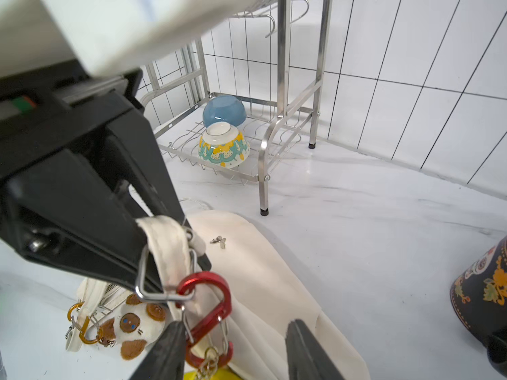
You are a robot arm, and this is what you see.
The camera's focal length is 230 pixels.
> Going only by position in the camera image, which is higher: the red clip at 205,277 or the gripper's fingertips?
the red clip at 205,277
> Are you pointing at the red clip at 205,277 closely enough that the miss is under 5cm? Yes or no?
yes
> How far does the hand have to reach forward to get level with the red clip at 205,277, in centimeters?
0.9cm
